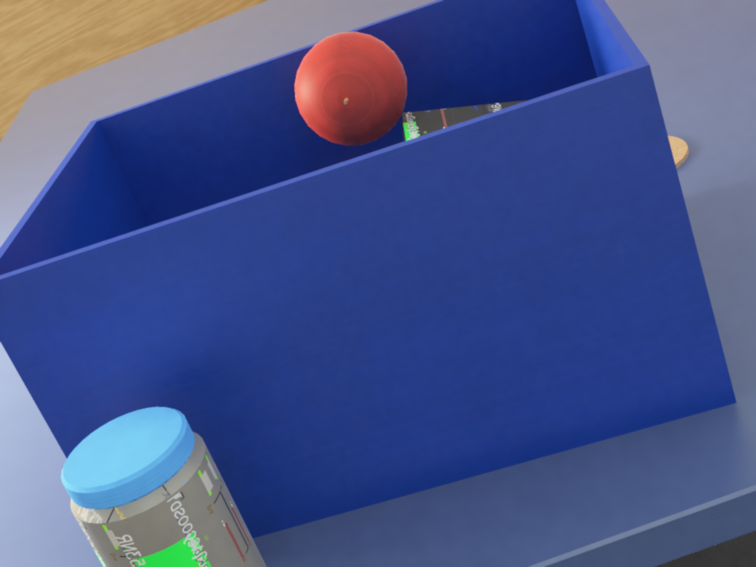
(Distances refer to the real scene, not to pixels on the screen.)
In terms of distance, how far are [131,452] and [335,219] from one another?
168mm

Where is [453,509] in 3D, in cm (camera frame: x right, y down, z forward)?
(4.6, 13.6, 71.0)

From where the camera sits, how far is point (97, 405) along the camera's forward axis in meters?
0.711

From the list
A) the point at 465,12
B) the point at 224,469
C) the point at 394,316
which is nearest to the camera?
the point at 394,316

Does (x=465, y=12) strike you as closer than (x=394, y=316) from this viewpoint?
No

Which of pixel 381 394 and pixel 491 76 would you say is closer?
pixel 381 394

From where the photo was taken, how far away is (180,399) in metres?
0.709

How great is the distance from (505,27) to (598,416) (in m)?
0.338

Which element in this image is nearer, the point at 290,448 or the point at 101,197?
the point at 290,448

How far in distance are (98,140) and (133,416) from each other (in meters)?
0.336

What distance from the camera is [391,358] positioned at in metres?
0.695

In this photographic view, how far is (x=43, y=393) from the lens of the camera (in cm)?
70.8

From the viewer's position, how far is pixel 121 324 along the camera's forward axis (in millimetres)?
687

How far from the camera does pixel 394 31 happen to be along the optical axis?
903 millimetres

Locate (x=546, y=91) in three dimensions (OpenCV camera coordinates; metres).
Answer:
(0.132, -0.151, 0.923)

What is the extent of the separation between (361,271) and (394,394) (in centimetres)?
8.5

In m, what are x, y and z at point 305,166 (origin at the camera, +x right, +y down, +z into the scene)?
(-0.059, -0.095, 0.953)

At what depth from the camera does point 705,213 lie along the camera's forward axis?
928mm

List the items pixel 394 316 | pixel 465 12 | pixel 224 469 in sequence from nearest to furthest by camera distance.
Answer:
1. pixel 394 316
2. pixel 224 469
3. pixel 465 12

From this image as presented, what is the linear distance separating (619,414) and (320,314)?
0.192m

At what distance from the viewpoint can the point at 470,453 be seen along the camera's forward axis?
724mm

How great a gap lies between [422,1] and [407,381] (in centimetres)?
129.2

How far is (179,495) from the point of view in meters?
0.620
